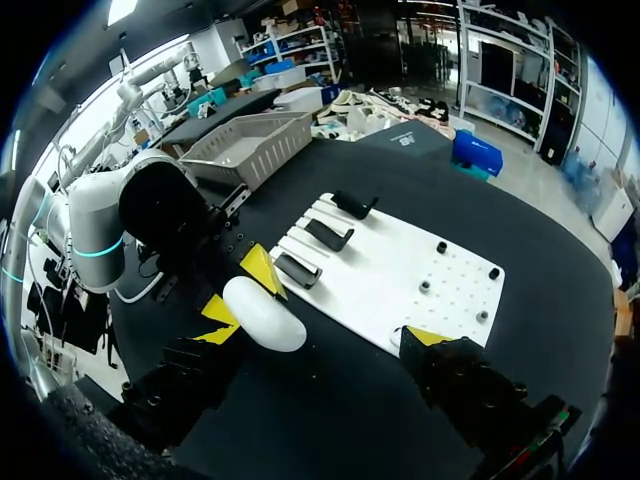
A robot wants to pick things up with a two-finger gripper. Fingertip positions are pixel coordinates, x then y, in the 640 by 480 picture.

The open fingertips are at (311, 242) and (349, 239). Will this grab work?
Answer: No

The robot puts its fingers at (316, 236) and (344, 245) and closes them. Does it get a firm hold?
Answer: No

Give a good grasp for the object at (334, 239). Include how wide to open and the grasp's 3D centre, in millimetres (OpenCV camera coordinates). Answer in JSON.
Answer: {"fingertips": [[320, 253], [339, 229]], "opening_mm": 43, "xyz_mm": [8, -13, 272]}

